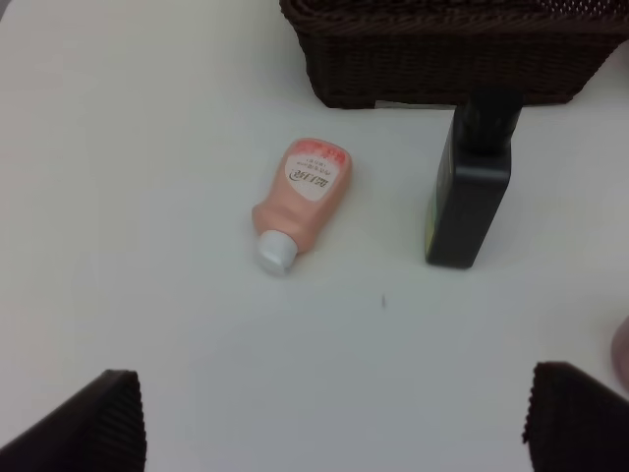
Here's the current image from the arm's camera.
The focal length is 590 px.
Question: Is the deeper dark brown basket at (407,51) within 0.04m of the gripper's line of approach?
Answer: no

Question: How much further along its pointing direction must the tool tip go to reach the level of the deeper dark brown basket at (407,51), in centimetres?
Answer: around 38.7cm

